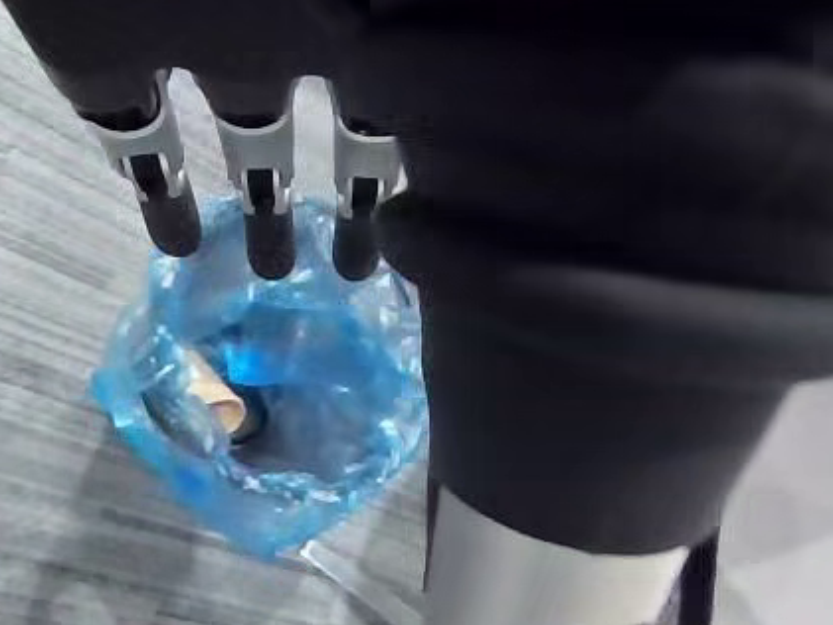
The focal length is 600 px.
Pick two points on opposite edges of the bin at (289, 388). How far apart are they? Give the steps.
Real size ≈ 22.1 cm
Edge pixels: (154, 253), (389, 488)
Size in pixels = √((389 - 154)² + (488 - 253)²) = 332 px
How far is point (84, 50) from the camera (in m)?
0.08
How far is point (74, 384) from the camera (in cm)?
53.5
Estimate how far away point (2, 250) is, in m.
0.52
